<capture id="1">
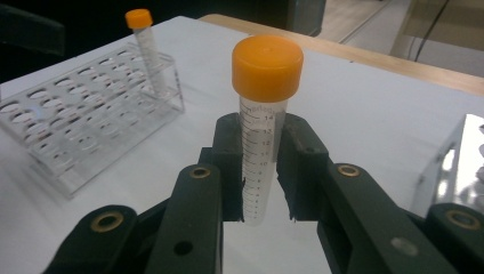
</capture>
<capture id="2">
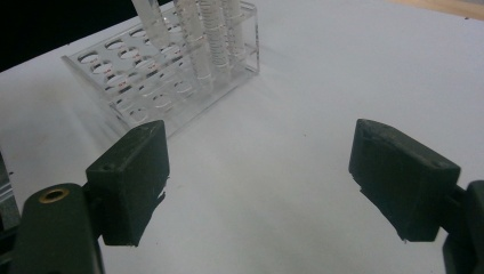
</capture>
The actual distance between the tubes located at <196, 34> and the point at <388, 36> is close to 9 in.
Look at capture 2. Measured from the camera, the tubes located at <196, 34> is 8 in away.
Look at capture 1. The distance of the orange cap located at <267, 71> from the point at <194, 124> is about 10 in.
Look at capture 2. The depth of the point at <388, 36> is 12 in.
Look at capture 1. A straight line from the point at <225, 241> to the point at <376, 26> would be 103 in long.
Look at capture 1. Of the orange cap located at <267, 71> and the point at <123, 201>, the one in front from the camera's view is the orange cap located at <267, 71>.
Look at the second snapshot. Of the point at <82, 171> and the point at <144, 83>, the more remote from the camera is the point at <82, 171>.
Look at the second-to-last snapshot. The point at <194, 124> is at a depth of 12 in.
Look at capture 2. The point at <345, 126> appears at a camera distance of 9 in.
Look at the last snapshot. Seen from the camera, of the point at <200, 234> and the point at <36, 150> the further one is the point at <36, 150>.
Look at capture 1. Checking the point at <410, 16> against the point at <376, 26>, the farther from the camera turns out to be the point at <376, 26>.
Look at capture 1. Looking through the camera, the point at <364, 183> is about 3 in away.
